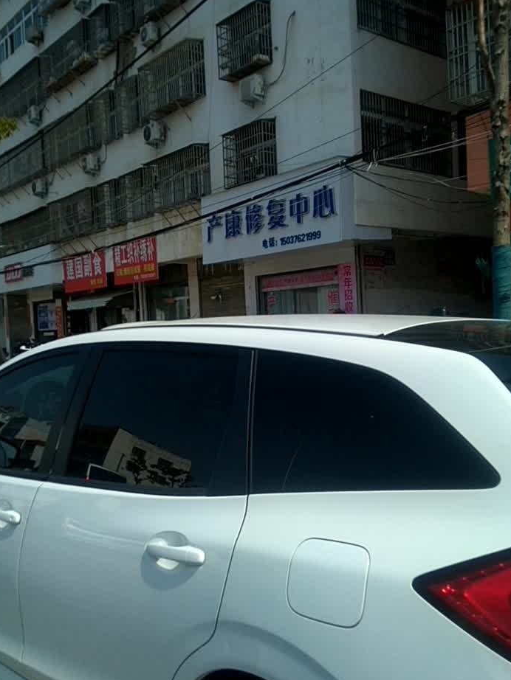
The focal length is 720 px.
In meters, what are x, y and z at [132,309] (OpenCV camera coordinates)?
(-3.78, -0.94, 22.25)

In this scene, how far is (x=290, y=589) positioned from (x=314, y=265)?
1400cm

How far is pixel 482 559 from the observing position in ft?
4.49

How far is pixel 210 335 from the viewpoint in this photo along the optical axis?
225cm

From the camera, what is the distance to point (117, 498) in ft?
7.22

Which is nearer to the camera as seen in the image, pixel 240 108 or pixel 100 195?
pixel 240 108

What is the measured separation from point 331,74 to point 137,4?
8.19 metres

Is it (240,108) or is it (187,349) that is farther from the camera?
(240,108)

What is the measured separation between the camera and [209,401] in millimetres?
2172

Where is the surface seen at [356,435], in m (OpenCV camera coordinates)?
(0.25, 0.23, 1.74)

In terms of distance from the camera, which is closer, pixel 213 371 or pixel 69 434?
pixel 213 371

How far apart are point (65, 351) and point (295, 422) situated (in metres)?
1.23

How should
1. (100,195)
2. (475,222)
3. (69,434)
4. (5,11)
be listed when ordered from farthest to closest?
(5,11) > (100,195) > (475,222) > (69,434)

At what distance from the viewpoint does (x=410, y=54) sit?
14.9 metres

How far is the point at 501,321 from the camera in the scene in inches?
94.5

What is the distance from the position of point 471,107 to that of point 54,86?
52.0 feet

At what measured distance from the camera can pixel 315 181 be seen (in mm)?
13835

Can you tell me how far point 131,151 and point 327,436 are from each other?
64.3 ft

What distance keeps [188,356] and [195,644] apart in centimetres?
87

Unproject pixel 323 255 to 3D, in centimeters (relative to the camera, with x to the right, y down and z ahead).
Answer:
(143, -177, 1515)

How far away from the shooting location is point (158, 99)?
1863 centimetres

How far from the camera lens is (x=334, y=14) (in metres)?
14.0

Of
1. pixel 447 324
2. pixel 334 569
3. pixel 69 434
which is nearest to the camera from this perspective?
pixel 334 569
